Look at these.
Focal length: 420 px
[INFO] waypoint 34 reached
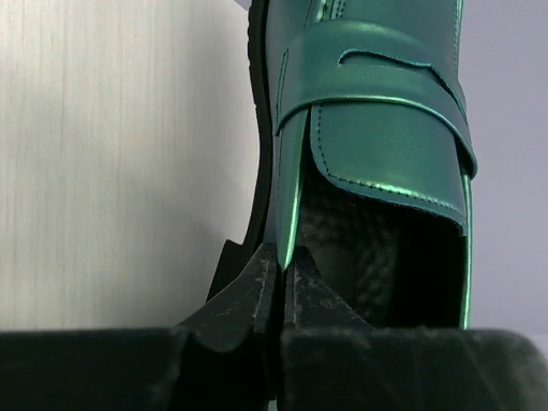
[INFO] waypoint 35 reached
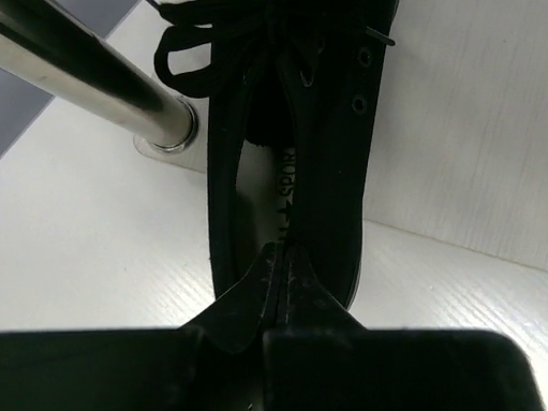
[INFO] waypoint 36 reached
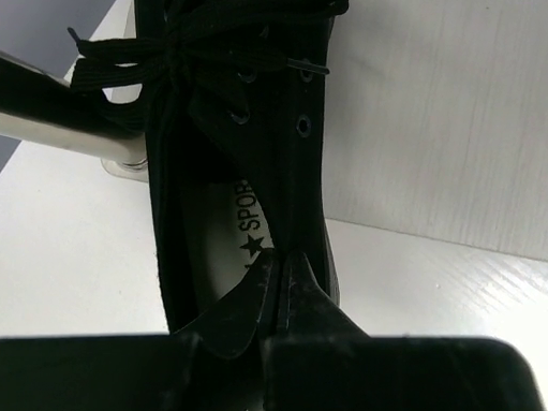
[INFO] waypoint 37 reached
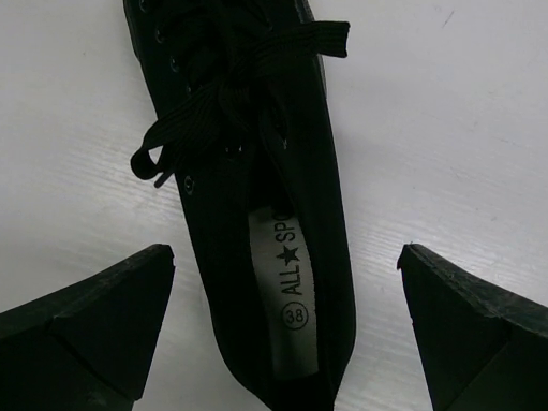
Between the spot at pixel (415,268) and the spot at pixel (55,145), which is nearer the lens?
The spot at pixel (415,268).
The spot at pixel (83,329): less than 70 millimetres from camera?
No.
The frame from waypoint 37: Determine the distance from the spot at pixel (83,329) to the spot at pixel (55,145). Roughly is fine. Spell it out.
One hundred fifty-eight millimetres.
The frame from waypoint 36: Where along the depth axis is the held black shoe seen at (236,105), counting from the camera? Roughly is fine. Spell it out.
One hundred fifty millimetres.
